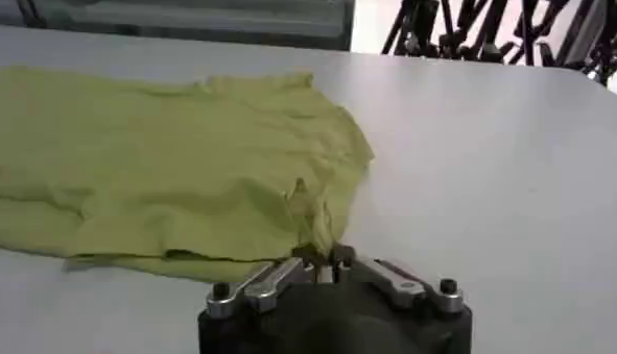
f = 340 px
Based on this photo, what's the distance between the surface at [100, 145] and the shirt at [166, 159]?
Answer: It's about 3.0 inches.
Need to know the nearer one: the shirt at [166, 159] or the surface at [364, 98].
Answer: It looks like the shirt at [166, 159] is nearer.
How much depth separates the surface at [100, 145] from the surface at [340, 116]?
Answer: Something like 2.8 inches.
